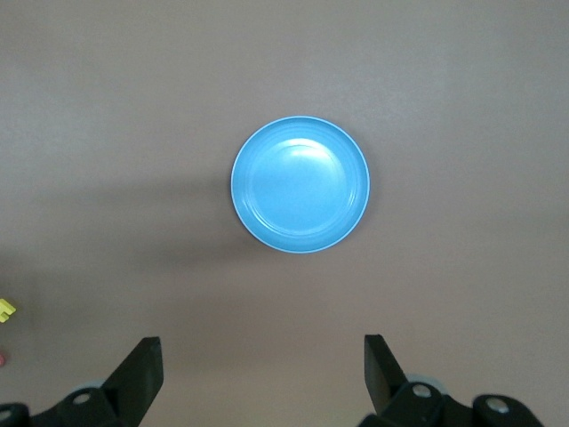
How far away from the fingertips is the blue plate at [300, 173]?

Close to 0.362 metres.

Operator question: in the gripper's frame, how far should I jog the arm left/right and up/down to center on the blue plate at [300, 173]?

It's 0.036 metres right and 0.080 metres up in the gripper's frame.

